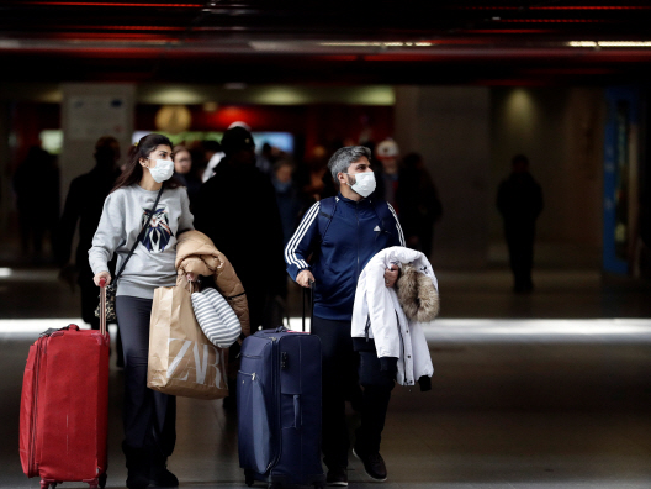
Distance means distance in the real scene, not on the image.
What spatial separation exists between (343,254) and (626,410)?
464 centimetres

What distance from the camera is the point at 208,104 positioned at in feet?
197

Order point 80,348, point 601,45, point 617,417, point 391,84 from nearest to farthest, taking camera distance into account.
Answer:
point 80,348 < point 617,417 < point 601,45 < point 391,84

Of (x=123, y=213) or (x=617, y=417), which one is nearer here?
(x=123, y=213)

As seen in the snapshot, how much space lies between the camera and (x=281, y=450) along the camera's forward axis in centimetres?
1163

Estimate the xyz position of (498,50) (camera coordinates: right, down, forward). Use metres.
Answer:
(1.95, -2.19, 26.30)

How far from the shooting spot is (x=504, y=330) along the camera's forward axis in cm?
2445

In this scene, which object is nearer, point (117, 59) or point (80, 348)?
point (80, 348)

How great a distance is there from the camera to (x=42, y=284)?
33770mm

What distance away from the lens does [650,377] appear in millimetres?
18943

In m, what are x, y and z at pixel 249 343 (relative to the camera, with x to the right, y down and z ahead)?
(-0.38, 0.50, 11.87)

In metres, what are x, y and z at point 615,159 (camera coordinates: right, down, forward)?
(4.59, -1.34, 36.95)

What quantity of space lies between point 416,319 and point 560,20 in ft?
24.8

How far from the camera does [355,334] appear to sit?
11.7 metres

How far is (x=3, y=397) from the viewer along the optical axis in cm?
1681

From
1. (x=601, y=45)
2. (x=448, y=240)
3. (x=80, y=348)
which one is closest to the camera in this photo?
(x=80, y=348)

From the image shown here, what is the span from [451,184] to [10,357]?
21.5 m

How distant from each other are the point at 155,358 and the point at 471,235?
3038 cm

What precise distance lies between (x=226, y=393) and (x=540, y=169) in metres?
48.3

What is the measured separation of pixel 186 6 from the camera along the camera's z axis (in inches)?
679

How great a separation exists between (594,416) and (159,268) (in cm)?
483

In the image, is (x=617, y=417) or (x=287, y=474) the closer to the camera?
(x=287, y=474)

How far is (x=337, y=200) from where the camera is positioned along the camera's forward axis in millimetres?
12468
